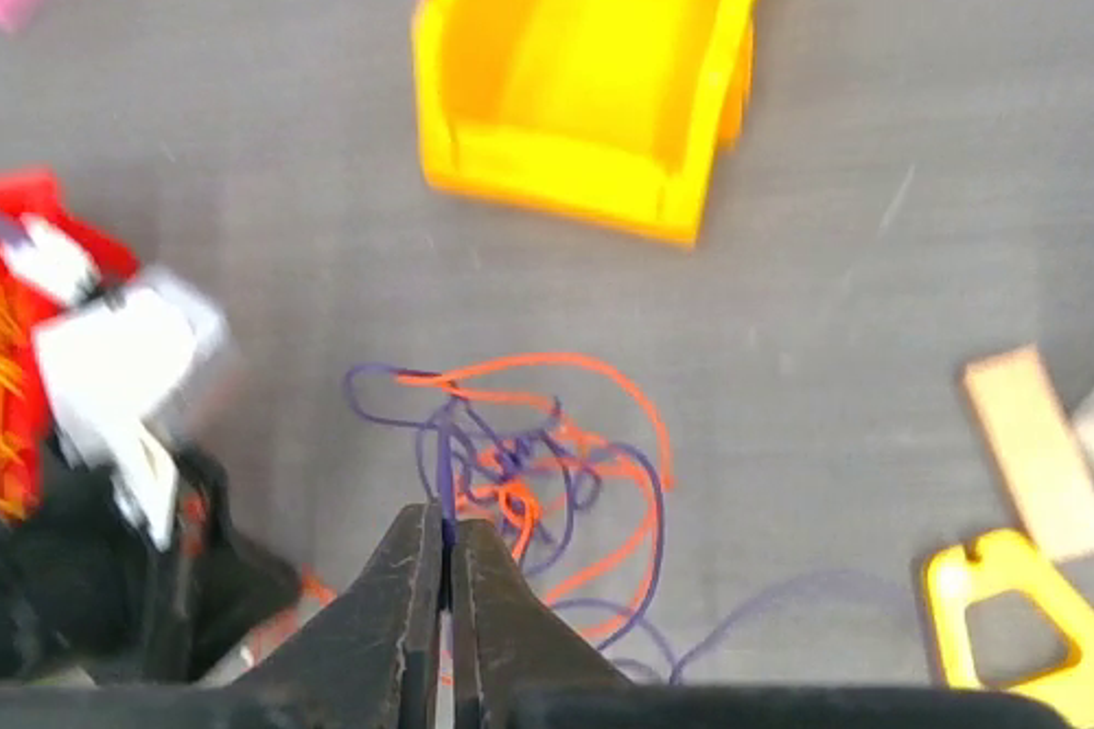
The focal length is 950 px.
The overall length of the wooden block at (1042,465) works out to 8 centimetres.
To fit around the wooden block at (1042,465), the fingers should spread 3 centimetres.
